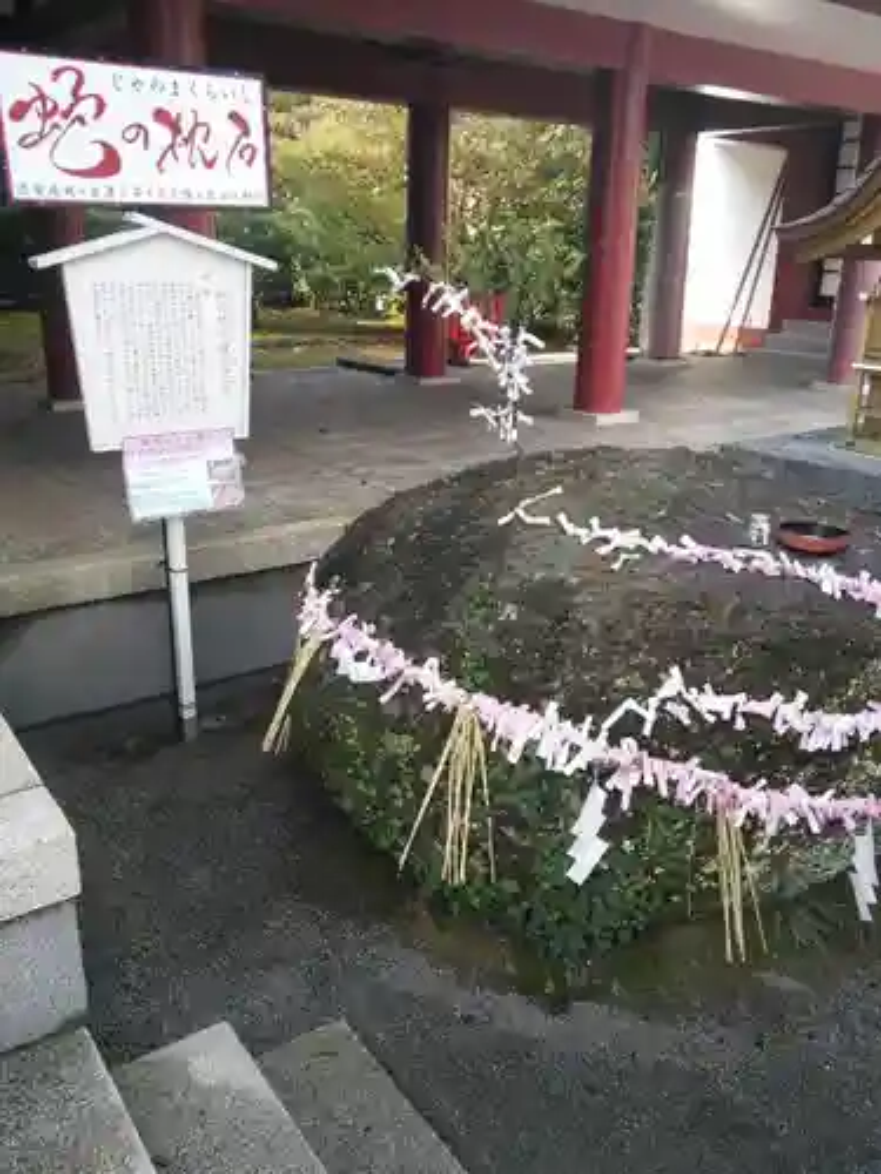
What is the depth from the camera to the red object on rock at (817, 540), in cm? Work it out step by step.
Opposite edges: (776, 533), (849, 543)
True size across the view ≈ 18.3 cm
Apparent size = √((849 − 776)² + (543 − 533)²) = 74 px
Focal length ≈ 1030 px
Distance from the camera = focal length × true size / apparent size = 1030 × 18.3 / 74 = 254.7 cm
